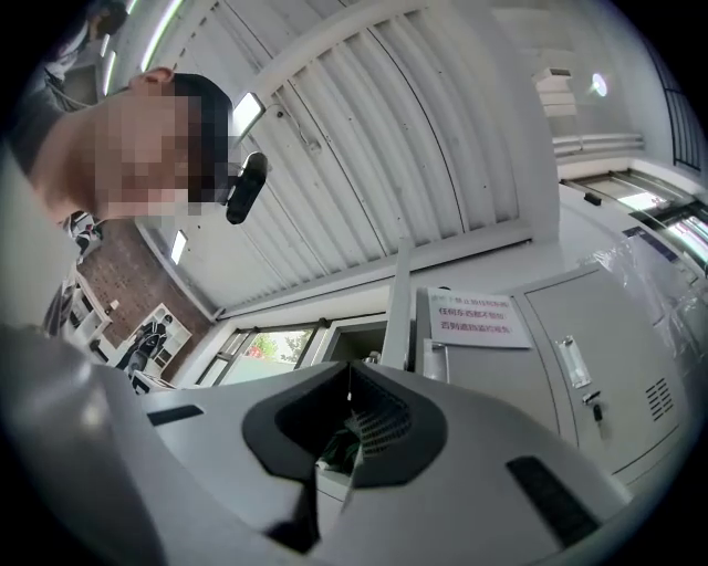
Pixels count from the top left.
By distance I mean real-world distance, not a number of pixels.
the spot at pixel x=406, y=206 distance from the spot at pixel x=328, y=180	0.68 m
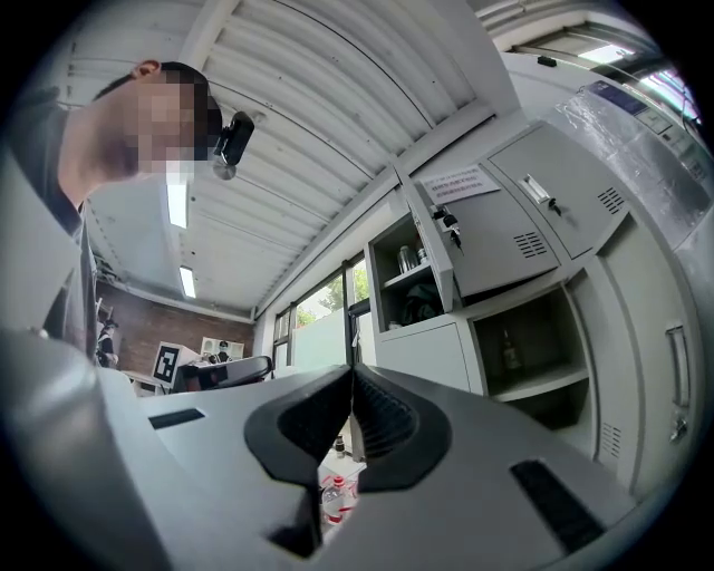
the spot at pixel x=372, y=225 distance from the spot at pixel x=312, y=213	0.71 m
